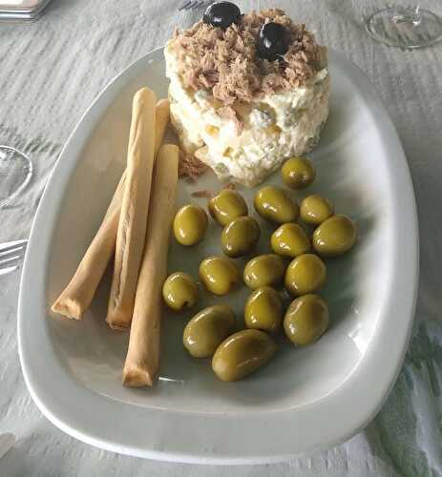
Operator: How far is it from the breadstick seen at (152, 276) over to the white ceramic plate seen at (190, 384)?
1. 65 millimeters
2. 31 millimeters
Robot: 1
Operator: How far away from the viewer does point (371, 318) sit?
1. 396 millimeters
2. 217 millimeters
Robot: 1
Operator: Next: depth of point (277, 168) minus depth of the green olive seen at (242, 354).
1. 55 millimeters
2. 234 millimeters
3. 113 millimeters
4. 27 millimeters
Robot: 3
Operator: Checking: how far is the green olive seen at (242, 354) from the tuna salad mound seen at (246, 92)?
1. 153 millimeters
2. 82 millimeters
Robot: 1
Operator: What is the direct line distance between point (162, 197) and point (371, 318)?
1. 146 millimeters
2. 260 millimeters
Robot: 1
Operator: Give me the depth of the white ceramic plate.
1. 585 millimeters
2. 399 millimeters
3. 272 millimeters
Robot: 2
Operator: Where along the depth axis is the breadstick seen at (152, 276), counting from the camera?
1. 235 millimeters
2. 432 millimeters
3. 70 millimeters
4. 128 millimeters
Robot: 2
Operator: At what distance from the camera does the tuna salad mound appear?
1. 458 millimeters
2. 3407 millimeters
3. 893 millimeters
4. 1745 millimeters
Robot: 1
